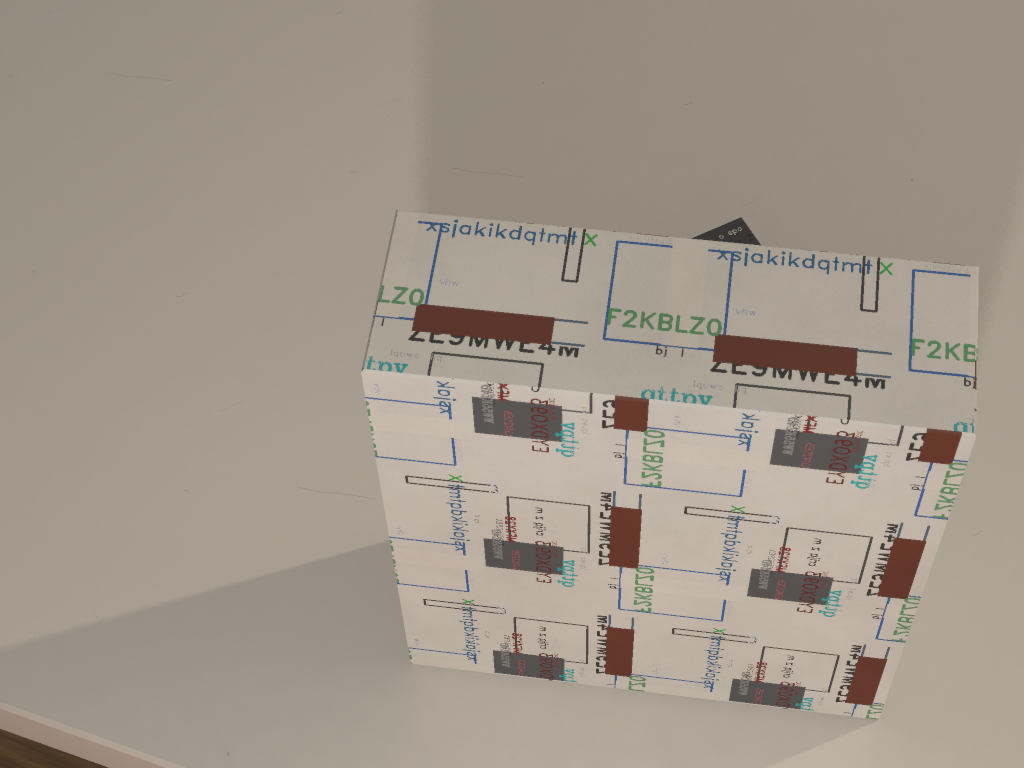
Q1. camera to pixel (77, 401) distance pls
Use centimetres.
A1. It's 81.3 cm away.

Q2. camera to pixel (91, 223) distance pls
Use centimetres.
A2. It's 86.3 cm away.

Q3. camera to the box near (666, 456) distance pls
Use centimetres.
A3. It's 58.5 cm away.

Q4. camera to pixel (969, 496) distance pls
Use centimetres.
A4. It's 77.8 cm away.

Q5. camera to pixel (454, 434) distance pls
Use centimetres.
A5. It's 59.2 cm away.

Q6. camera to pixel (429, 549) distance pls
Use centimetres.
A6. It's 66.0 cm away.

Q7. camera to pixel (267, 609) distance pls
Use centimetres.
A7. Looks like 75.9 cm.

